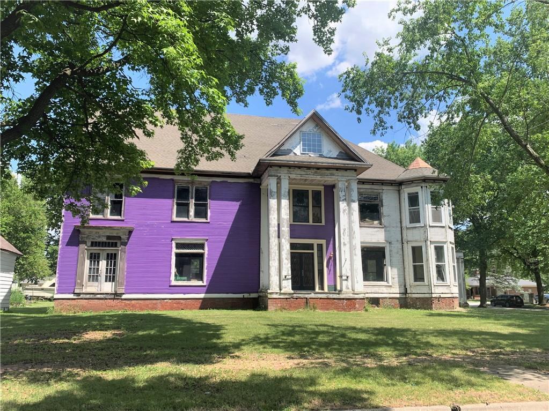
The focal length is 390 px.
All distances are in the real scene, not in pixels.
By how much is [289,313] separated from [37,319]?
31.6 feet

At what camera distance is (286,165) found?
18906 mm

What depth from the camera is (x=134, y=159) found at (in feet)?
38.1

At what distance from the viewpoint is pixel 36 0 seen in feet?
23.3

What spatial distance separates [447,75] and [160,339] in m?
11.3

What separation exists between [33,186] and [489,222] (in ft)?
103

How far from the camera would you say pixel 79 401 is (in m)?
5.05

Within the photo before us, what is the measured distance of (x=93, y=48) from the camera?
990 centimetres

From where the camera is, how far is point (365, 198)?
2277 cm

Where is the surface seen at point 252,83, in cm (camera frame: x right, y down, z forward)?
(-74, -414, 1307)

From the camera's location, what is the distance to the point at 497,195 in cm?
3020

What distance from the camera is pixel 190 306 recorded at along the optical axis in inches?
766

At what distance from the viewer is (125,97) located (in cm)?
1044

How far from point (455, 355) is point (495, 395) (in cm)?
312

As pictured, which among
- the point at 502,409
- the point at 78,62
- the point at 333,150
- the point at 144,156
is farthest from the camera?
the point at 333,150

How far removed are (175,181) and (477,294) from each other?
247 feet

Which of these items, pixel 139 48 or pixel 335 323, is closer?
pixel 139 48

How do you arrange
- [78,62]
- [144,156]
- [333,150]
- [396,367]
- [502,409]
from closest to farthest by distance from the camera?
[502,409] < [396,367] < [78,62] < [144,156] < [333,150]

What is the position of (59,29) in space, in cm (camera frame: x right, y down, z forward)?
(-433, -355, 779)

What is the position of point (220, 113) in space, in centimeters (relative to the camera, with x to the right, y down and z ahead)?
(-127, -218, 918)

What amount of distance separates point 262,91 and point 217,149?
19.9 feet

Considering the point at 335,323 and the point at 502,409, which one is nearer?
the point at 502,409

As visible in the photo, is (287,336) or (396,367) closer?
(396,367)
